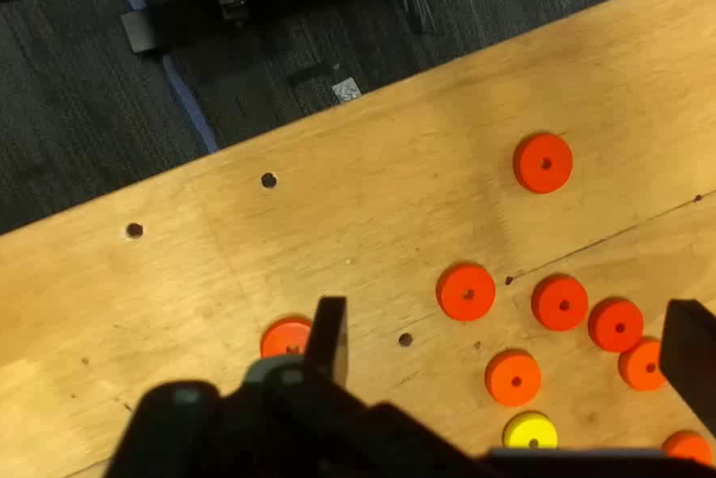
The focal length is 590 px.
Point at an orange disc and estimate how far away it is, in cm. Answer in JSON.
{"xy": [511, 373], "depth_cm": 38.6}
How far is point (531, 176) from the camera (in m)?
0.365
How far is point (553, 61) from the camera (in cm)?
36.4
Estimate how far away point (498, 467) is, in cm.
8.6
